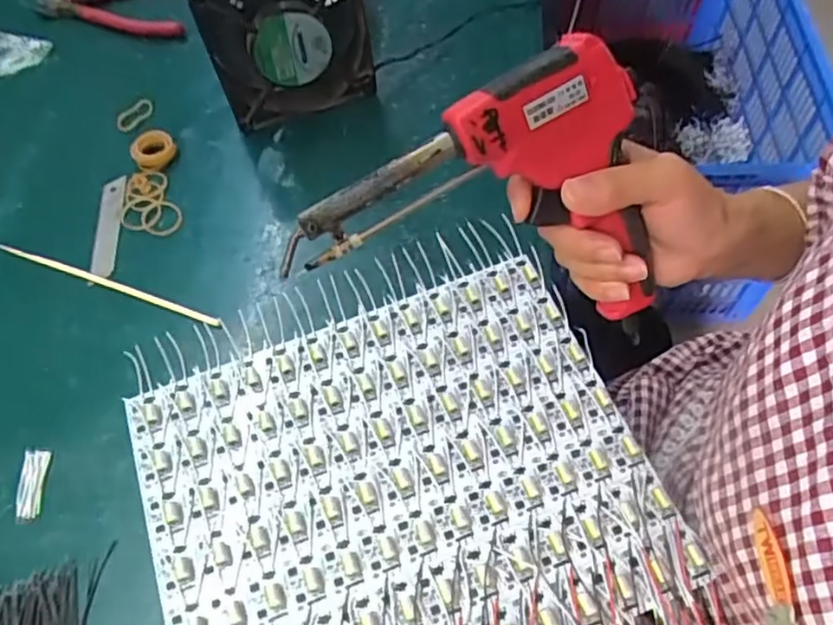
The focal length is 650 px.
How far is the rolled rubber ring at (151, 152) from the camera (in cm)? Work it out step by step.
Edges: (129, 150), (178, 150)
Actual size ≈ 4.0 cm
Apparent size = 178 - 129 = 49 px
Distance = focal length · actual size / apparent size = 650 · 4.0 / 49 = 53.1 cm
